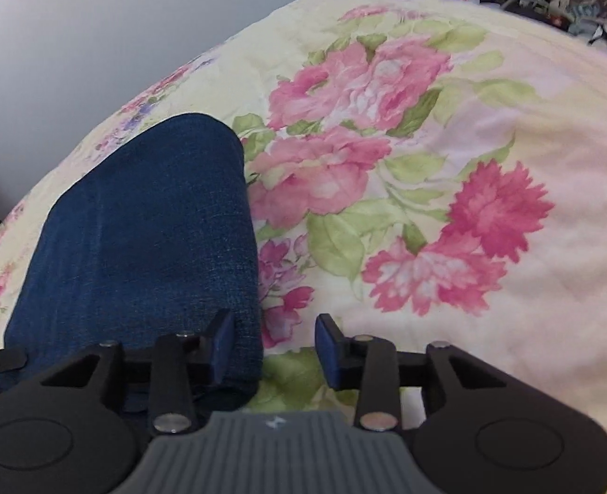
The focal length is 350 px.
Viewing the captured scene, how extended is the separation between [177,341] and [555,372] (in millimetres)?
140

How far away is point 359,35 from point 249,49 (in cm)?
32.9

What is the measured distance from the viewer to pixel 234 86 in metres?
0.491

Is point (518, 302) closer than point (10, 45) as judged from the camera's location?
Yes

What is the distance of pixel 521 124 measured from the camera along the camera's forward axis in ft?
0.579

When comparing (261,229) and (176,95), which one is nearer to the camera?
(261,229)

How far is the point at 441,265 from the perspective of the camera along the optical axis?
17.1 centimetres

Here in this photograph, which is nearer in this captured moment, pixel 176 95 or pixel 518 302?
pixel 518 302

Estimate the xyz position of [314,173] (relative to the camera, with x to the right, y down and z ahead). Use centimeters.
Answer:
(1.0, -5.9, 27.7)

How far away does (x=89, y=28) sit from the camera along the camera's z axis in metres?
1.434

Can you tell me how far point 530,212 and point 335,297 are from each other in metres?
0.117

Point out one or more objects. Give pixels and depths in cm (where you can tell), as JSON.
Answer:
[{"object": "pants", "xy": [149, 251]}, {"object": "bedspread", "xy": [492, 148], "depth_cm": 18.9}]

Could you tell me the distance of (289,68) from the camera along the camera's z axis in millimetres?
439

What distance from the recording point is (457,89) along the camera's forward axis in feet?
0.750

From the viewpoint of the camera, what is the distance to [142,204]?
20.3cm

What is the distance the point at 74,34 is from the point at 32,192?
1.164 meters

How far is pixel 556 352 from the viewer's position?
0.366 feet

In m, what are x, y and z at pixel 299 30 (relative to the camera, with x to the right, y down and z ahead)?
(-0.002, -0.385, 0.538)
